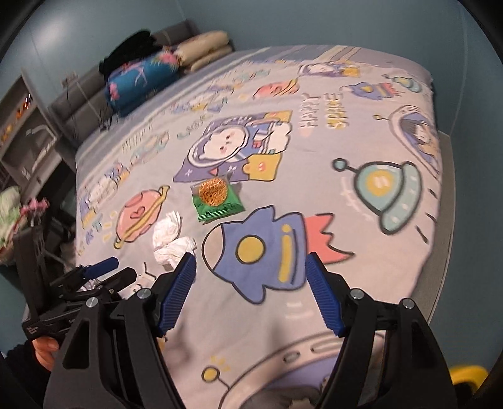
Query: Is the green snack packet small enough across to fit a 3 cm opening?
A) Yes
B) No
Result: B) No
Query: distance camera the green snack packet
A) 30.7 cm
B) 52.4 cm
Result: A) 30.7 cm
